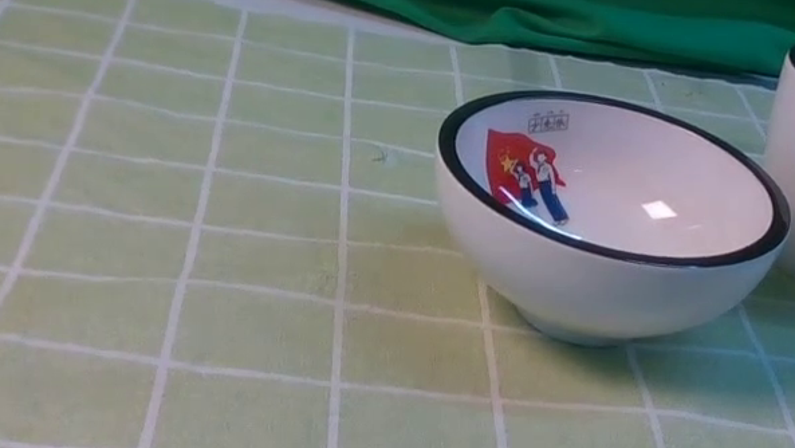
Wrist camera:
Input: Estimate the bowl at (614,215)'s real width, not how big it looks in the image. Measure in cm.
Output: 10.7 centimetres.
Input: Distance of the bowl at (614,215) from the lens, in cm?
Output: 42.5 centimetres.
